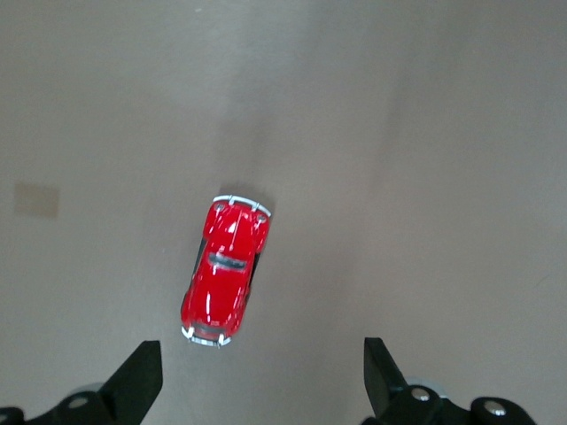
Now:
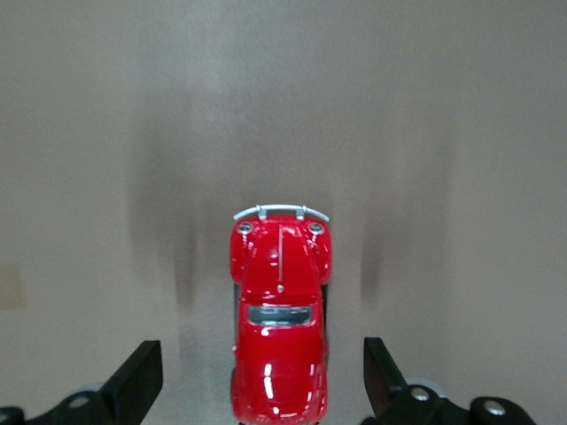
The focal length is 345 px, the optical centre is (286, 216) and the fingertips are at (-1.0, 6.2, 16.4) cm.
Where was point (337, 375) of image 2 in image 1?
[251, 309]
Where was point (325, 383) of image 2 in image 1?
[242, 312]
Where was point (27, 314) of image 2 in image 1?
[56, 224]
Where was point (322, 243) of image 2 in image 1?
[262, 228]
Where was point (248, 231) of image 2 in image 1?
[220, 209]
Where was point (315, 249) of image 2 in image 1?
[257, 231]
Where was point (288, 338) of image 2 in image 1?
[227, 277]
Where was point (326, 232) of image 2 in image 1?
[266, 222]
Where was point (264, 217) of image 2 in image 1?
[232, 204]
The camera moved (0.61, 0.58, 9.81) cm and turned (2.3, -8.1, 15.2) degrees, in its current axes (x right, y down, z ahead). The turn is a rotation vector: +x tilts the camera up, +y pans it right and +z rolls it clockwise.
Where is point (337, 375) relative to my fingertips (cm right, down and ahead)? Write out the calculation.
In image 1: (251, 309)
Lens distortion: small
With the camera's turn undone = (251, 309) rotated by (-2.3, 8.1, -15.2) degrees = (327, 324)
Shift in y = 324 − 375 = -51 px
Pixels from centre = 324 − 216 = 108 px
Depth = (focal length × move down − pixels from centre × move ahead) / shift = (345 × 0.58 − 108 × 9.81) / (-51) = (200.1 − 1059.48) / (-51) = -859.38 / (-51) = 16.9 cm
Right of the camera ≈ 2.6 cm
Down from the camera ≈ 7.9 cm
From the fingertips = (right, down, depth) − fingertips = (2.6, 7.9, 16.9) − (-1.0, 6.2, 16.4) = (3.6, 1.7, 0.5) cm
Between the fingers? maybe
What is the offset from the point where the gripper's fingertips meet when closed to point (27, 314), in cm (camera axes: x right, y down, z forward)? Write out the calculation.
In image 1: (56, 224)
Lens distortion: small
With the camera's turn undone = (56, 224) rotated by (-2.3, 8.1, -15.2) degrees = (130, 286)
Shift in x = 130 − 27 = 103 px
Pixels from centre = 130 − 286 = -156 px
Depth = (focal length × move right − pixels from centre × move ahead) / shift = (345 × 0.61 − (-156) × 9.81) / 103 = (210.45 − (-1530.36)) / 103 = 1740.81 / 103 = 16.9 cm
Right of the camera ≈ -12.8 cm
Down from the camera ≈ 4.9 cm
From the fingertips = (right, down, depth) − fingertips = (-12.8, 4.9, 16.9) − (-1.0, 6.2, 16.4) = (-11.8, -1.3, 0.5) cm
Between the fingers? no
